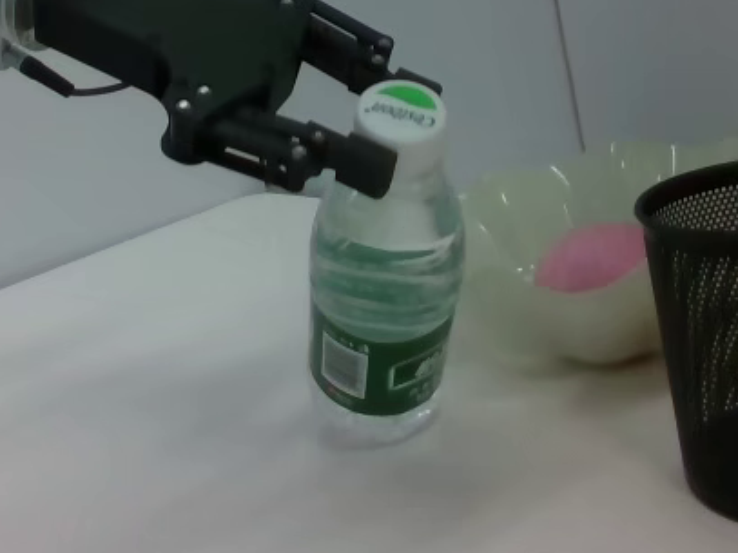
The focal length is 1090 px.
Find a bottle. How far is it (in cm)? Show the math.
Position in the image: (387, 294)
Endpoints: (311, 249), (463, 263)
Size in pixels = √((463 - 311)² + (263 - 249)²) = 153 px
True size ≈ 5.8 cm
Distance from the camera = focal length · true size / size in pixels = 1090 · 5.8 / 153 = 41.3 cm
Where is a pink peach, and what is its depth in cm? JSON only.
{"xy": [592, 252], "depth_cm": 49.0}
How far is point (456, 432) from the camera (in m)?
0.472
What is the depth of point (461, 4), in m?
0.735
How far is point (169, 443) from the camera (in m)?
0.529
